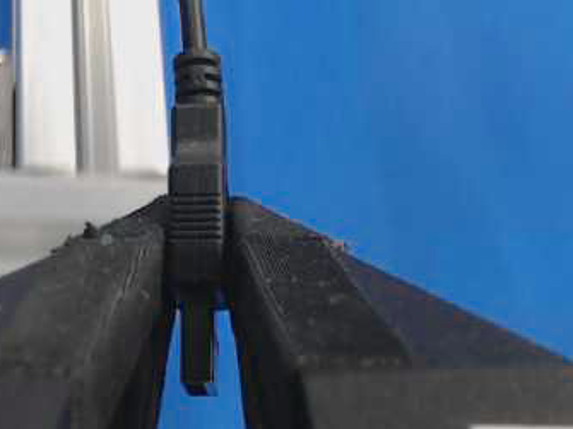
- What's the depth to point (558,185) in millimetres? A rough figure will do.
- ~280 mm
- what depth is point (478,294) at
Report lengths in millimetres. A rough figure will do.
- ~257 mm
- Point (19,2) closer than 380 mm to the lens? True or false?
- true
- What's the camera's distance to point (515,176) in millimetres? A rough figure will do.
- ~277 mm
